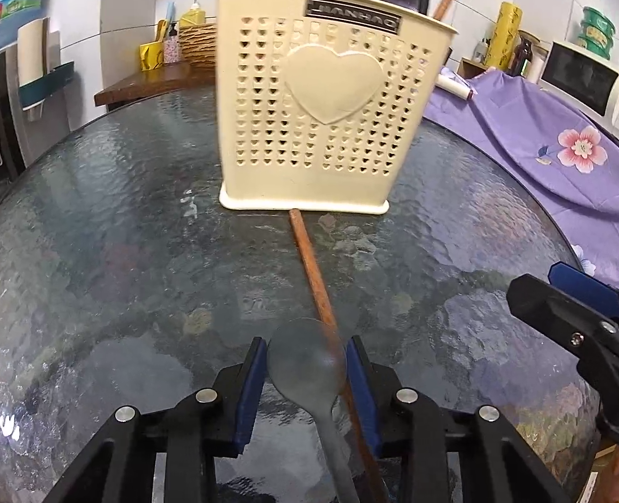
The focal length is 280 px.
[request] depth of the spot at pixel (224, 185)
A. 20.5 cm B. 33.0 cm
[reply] A
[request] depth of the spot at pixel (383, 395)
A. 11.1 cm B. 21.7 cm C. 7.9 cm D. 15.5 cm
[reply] C
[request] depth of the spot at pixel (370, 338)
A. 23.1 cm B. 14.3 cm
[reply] B
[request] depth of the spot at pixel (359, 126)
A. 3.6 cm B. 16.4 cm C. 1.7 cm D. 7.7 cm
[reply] B
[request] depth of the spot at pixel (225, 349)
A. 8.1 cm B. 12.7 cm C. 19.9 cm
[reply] B
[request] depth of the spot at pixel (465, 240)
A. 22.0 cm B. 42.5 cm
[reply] A
